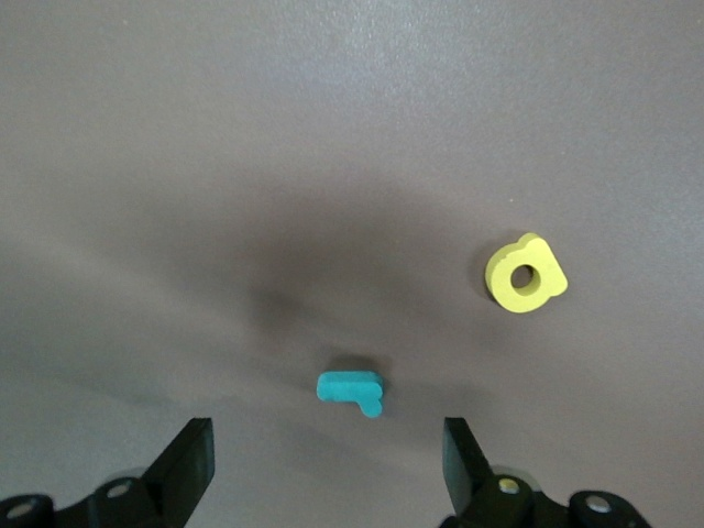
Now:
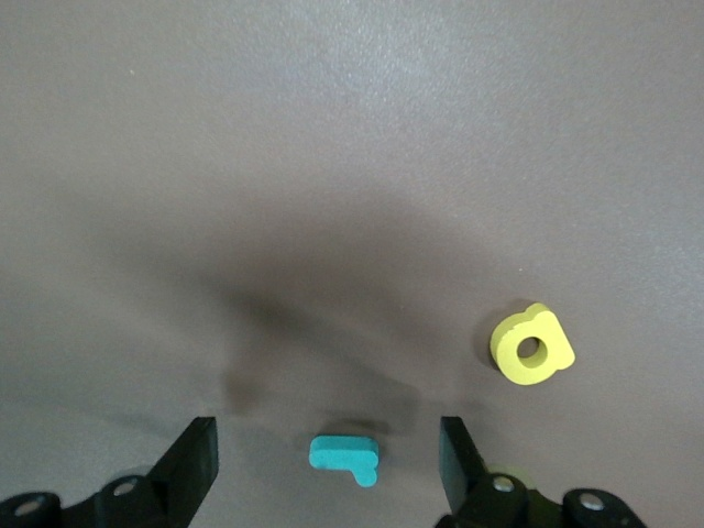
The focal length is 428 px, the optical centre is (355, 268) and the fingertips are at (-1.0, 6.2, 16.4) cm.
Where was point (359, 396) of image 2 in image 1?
[361, 332]
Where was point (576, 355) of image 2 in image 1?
[570, 282]
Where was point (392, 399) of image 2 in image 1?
[393, 334]
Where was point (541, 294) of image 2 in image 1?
[533, 223]
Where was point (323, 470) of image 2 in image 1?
[331, 402]
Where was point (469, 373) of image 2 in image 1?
[465, 309]
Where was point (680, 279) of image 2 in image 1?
[671, 204]
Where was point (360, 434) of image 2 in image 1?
[364, 368]
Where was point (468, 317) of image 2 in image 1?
[462, 250]
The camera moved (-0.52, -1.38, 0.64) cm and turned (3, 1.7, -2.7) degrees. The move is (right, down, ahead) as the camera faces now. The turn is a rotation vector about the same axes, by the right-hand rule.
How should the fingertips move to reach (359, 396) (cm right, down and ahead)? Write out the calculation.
Same point in image 1: (361, 332)
Lens distortion: small
Without the rotation = (361, 332) rotated by (-3, -1.7, 2.7) degrees = (345, 355)
Shift in y = 355 - 396 = -41 px
Pixels from centre = 355 - 268 = 87 px
Depth = (focal length * move down - pixels from centre * move ahead) / shift = (428 * (-1.38) - 87 * 0.64) / (-41) = (-590.64 - 55.68) / (-41) = -646.32 / (-41) = 15.8 cm
Right of the camera = (x - centre x) * depth / focal length = (359 - 355) * 15.8 / 428 = 0.1 cm
Down from the camera = (y - centre y) * depth / focal length = (396 - 268) * 15.8 / 428 = 4.7 cm
From the fingertips = (right, down, depth) - fingertips = (0.1, 4.7, 15.8) - (-1.0, 6.2, 16.4) = (1.1, -1.5, -0.6) cm
Between the fingers? maybe
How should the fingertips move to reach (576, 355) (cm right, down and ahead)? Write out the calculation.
Same point in image 1: (570, 282)
Lens distortion: small
Without the rotation = (570, 282) rotated by (-3, -1.7, 2.7) degrees = (554, 314)
Shift in y = 314 - 355 = -41 px
Pixels from centre = 314 - 268 = 46 px
Depth = (focal length * move down - pixels from centre * move ahead) / shift = (428 * (-1.38) - 46 * 0.64) / (-41) = (-590.64 - 29.44) / (-41) = -620.08 / (-41) = 15.1 cm
Right of the camera = (x - centre x) * depth / focal length = (576 - 355) * 15.1 / 428 = 7.8 cm
Down from the camera = (y - centre y) * depth / focal length = (355 - 268) * 15.1 / 428 = 3.1 cm
From the fingertips = (right, down, depth) - fingertips = (7.8, 3.1, 15.1) - (-1.0, 6.2, 16.4) = (8.8, -3.1, -1.3) cm
Between the fingers? no
